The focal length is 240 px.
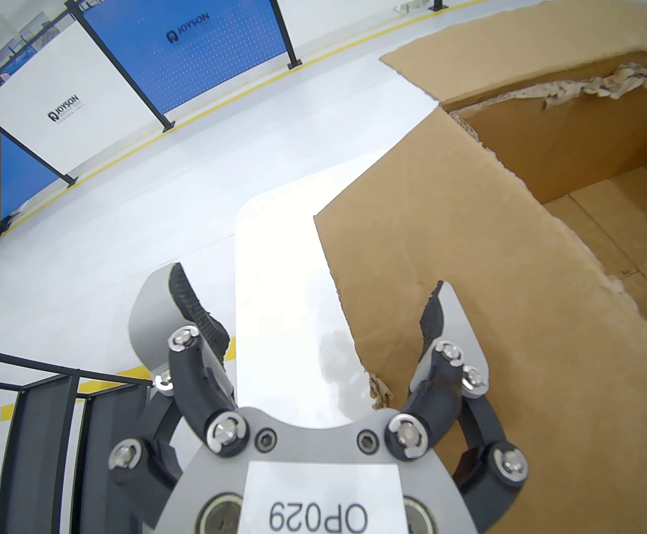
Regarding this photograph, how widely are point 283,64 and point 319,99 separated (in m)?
0.900

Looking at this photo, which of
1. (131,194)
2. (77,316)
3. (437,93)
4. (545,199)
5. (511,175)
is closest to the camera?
(511,175)

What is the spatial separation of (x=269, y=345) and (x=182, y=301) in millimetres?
203

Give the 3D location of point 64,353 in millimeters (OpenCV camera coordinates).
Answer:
(-1485, 478, 1338)

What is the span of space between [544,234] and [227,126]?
2.392 meters

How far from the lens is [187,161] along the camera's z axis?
1909mm

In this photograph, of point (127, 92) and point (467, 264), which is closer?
point (467, 264)

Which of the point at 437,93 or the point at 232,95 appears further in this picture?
the point at 232,95

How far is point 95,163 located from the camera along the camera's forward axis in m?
2.480

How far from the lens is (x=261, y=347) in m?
0.285

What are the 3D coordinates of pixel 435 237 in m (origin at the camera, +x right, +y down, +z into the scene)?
(0.070, -0.020, 0.136)

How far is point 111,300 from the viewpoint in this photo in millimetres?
1413

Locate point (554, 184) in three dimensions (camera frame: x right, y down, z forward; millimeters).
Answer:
(252, -92, 235)

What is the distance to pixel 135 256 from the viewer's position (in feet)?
5.045

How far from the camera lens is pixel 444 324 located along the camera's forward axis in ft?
0.305

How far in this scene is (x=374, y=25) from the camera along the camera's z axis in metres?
2.121

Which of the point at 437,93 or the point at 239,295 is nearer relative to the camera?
the point at 437,93

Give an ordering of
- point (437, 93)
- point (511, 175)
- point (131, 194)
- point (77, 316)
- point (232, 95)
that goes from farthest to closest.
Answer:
point (232, 95) → point (131, 194) → point (77, 316) → point (437, 93) → point (511, 175)

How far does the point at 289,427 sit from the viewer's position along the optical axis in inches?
2.52

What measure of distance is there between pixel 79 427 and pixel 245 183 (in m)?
1.536

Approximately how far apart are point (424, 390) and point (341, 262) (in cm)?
11.7

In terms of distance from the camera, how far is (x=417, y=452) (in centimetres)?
5.6

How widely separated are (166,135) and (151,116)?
0.921 feet
